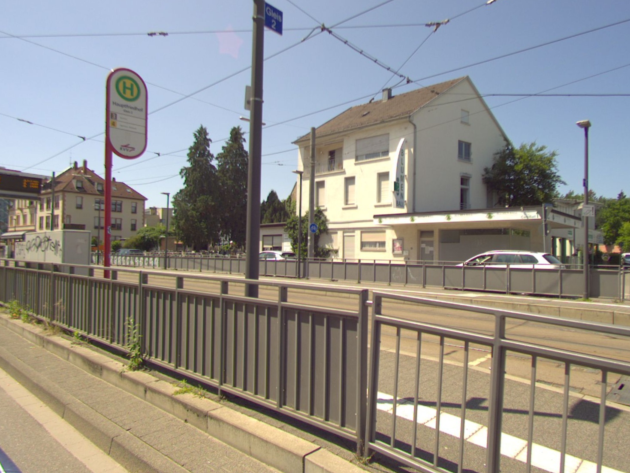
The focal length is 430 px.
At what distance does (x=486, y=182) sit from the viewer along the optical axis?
3171 cm

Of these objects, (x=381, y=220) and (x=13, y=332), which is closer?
(x=13, y=332)

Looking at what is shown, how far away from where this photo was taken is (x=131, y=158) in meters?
5.87

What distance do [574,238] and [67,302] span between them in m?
44.5

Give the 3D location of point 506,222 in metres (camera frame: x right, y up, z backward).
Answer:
(10.64, 0.75, -23.41)

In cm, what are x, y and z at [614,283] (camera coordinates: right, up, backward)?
(777, -120, -1080)

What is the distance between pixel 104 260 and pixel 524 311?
8692 millimetres

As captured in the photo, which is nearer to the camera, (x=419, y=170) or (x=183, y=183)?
(x=419, y=170)

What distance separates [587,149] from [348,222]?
20.5m

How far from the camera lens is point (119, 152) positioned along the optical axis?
5.82m

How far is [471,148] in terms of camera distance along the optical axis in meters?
31.2

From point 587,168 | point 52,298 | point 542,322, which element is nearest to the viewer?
point 52,298

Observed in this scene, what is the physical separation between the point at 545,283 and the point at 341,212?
20.5 meters

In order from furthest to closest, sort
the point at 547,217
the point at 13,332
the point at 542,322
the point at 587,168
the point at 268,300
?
1. the point at 547,217
2. the point at 268,300
3. the point at 587,168
4. the point at 542,322
5. the point at 13,332

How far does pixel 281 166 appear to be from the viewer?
25301mm

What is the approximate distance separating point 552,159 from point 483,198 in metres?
5.44

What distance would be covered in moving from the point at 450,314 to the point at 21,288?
880 centimetres

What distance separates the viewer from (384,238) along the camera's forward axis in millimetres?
29011

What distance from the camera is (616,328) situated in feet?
27.2

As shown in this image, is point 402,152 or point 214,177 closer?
point 402,152

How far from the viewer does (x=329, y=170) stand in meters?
34.9

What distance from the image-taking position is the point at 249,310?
10.9m

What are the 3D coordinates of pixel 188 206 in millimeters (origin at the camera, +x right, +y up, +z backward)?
(-14844, 3477, -51183)
